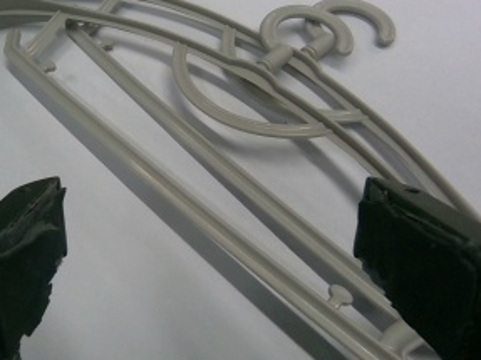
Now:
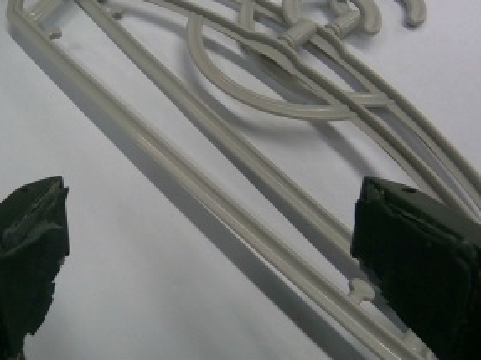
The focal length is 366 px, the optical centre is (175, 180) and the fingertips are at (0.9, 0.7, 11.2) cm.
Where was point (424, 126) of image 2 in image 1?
[396, 138]
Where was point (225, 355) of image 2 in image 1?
out of view
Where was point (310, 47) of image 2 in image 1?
[289, 69]
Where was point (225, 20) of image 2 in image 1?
[207, 49]
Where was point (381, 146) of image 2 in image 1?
[356, 159]
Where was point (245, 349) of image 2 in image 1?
[234, 356]
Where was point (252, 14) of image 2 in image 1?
[233, 41]
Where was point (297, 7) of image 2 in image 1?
[274, 33]
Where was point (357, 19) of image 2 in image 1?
[331, 41]
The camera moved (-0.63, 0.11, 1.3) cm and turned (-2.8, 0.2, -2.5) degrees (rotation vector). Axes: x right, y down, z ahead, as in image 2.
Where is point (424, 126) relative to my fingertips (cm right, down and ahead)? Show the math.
Match in image 1: (396, 138)
Lens distortion: small
With the camera's turn undone = (396, 138) rotated by (2.8, -0.2, 2.5) degrees = (398, 130)
Parallax in x = 398 - 424 = -26 px
Pixels from centre = 398 - 175 = 223 px
Depth = (focal length * move right - pixels from centre * move ahead) / parallax = (366 * (-0.63) - 223 * 1.3) / (-26) = (-230.58 - 289.9) / (-26) = -520.48 / (-26) = 20.0 cm
Right of the camera ~ 13.8 cm
Down from the camera ~ -3.0 cm
From the fingertips = (right, down, depth) - fingertips = (13.8, -3.0, 20.0) - (0.9, 0.7, 11.2) = (12.9, -3.7, 8.8) cm
If I closed now, would that point be between the fingertips? no
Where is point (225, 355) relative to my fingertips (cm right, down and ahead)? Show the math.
Match in image 1: out of view, so can't triangulate
Depth ~ 15.7 cm
Right of the camera = (x - centre x) * depth / focal length = (225 - 175) * 15.7 / 366 = 2.1 cm
Down from the camera = (y - centre y) * depth / focal length = (355 - 180) * 15.7 / 366 = 7.5 cm
From the fingertips = (right, down, depth) - fingertips = (2.1, 7.5, 15.7) - (0.9, 0.7, 11.2) = (1.2, 6.8, 4.5) cm
If I closed now, would that point be between the fingertips? no
